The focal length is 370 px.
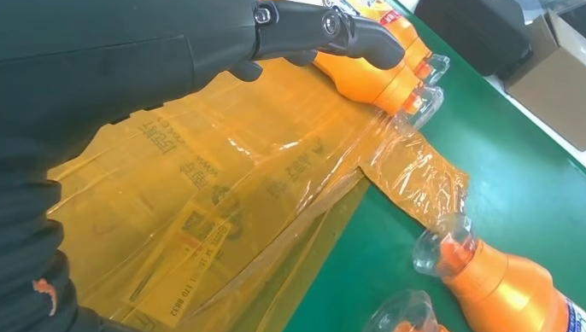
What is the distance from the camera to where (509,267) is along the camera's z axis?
0.987ft

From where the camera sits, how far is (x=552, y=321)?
28.1cm

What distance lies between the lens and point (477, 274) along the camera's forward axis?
0.30m

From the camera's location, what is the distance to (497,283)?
294 millimetres

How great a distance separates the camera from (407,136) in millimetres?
441

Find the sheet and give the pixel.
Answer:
[234,195]
